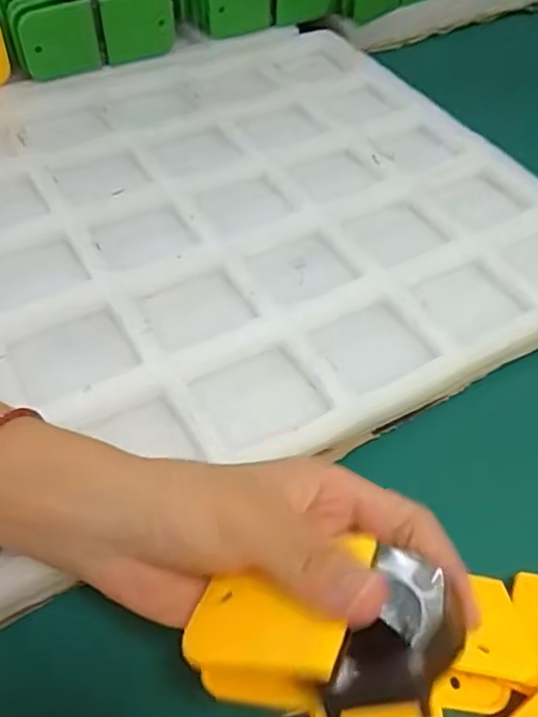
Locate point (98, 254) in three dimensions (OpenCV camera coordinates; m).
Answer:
(-0.097, -0.059, 0.380)

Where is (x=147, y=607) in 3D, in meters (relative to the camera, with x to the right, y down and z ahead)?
(-0.042, 0.087, 0.224)

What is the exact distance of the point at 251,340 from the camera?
345mm

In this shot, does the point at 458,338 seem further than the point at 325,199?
No

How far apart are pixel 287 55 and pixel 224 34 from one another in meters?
0.06

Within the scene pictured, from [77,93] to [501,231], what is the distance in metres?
0.32

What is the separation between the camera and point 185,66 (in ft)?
1.72

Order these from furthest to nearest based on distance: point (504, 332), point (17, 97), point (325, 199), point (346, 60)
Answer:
point (346, 60), point (17, 97), point (325, 199), point (504, 332)

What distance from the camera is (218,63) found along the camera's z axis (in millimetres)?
530

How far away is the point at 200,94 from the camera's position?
50.9 centimetres

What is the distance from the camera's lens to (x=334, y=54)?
0.54 metres

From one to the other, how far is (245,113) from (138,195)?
0.13 metres

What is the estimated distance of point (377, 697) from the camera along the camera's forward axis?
0.16 m

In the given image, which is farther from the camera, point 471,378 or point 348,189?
point 348,189

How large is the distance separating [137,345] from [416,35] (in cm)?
46.7

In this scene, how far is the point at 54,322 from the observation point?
1.157 ft

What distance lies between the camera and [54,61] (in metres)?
0.50

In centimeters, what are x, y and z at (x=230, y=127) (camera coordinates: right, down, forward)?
(-2.7, -16.6, 48.2)

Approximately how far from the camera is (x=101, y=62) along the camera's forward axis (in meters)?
0.53

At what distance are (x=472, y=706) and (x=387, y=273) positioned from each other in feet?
0.74

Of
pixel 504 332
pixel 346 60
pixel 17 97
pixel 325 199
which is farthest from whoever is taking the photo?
pixel 346 60

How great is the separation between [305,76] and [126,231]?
0.22 m

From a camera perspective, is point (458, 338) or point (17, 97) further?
point (17, 97)
